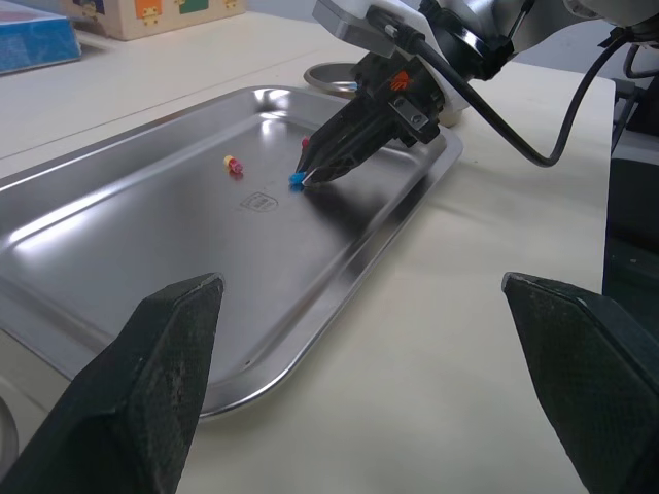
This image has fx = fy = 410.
### Which is farther from the spot the photo was taken from, the spot at pixel (546, 297) or the spot at pixel (355, 174)? Format: JSON
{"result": "spot at pixel (355, 174)"}

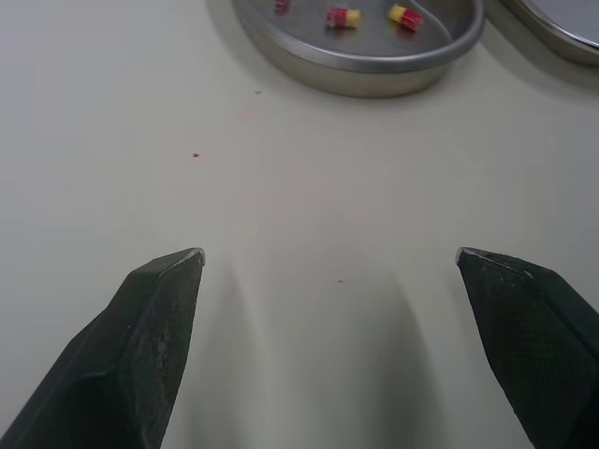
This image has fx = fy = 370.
### Which is farther from the spot the photo was taken from, the spot at pixel (546, 305) or the spot at pixel (416, 420)? Format: JSON
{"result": "spot at pixel (416, 420)"}

